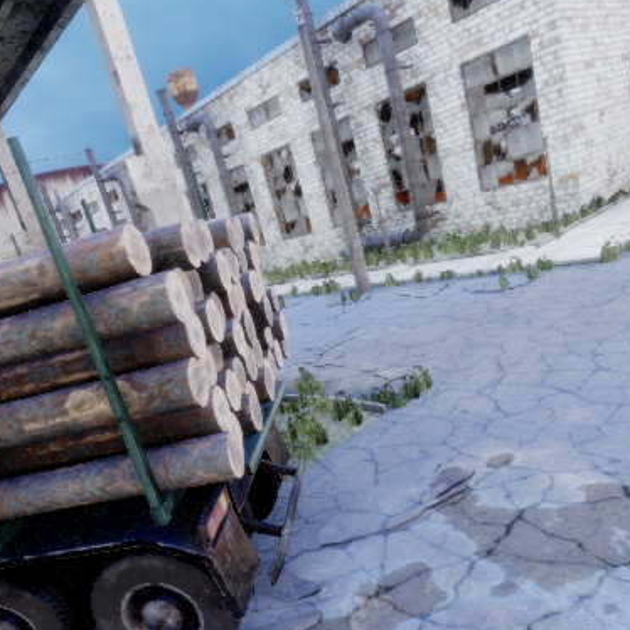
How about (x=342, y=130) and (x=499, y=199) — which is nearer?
(x=499, y=199)

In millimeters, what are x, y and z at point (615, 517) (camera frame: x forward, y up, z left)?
(5013, -1893, -2746)

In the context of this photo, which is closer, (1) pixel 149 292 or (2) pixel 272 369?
(1) pixel 149 292

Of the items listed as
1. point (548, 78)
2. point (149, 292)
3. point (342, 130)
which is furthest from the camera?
point (342, 130)

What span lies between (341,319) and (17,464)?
42.5 feet

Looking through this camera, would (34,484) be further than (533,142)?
No

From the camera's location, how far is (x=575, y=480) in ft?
18.8

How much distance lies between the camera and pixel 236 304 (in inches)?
186

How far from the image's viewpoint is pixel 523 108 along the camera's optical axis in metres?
66.2

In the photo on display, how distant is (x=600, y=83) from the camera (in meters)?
23.5

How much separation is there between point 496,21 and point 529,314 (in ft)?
50.6

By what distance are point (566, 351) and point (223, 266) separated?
6997 millimetres

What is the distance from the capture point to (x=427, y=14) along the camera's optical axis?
24.3 m

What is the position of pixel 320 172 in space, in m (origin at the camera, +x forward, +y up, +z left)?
(31.02, 7.63, -0.15)

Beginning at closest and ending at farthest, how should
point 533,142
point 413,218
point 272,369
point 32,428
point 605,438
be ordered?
point 32,428 < point 272,369 < point 605,438 < point 413,218 < point 533,142

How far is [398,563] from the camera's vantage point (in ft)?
16.6

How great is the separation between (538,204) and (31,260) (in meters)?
23.1

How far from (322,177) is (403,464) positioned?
85.2 ft

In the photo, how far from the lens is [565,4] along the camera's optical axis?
21.4 metres

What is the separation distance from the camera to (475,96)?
42.0m

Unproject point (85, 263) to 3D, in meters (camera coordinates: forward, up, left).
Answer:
(3.24, 0.30, 1.41)

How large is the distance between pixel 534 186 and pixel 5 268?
75.8 ft

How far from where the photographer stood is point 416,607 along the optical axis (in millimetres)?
4441
